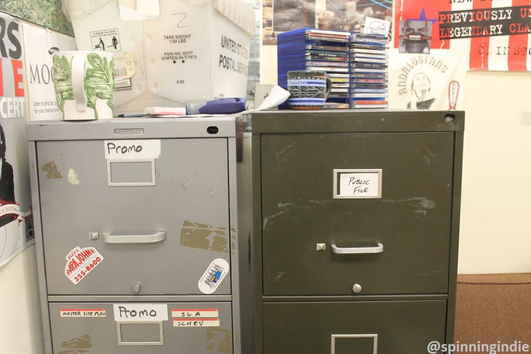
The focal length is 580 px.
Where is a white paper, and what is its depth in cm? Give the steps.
Location: (132, 149)
Edge pixels: (105, 149), (159, 149)
Size in the image = 159 - 105 = 54 px
True size ≈ 10.1 cm
Depth = focal length × true size / size in the image = 580 × 10.1 / 54 = 108.5 cm
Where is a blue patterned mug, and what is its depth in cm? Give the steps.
Location: (308, 89)
Edge pixels: (288, 98), (331, 82)
Size in the image = √((331 - 288)² + (98 - 82)²) = 46 px
True size ≈ 9.3 cm
Depth = focal length × true size / size in the image = 580 × 9.3 / 46 = 117.3 cm
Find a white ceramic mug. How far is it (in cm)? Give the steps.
Location: (84, 84)
Edge pixels: (77, 50), (92, 118)
Size in the image = √((92 - 77)² + (118 - 50)²) = 70 px
True size ≈ 13.2 cm
Depth = focal length × true size / size in the image = 580 × 13.2 / 70 = 109.4 cm
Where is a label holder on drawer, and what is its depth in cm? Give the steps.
Location: (357, 183)
Edge pixels: (333, 184), (381, 183)
Size in the image = √((381 - 333)² + (184 - 183)²) = 48 px
True size ≈ 8.5 cm
Depth = focal length × true size / size in the image = 580 × 8.5 / 48 = 102.7 cm
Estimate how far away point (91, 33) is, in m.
1.253
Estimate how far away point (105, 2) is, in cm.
123.8
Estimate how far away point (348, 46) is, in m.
1.338
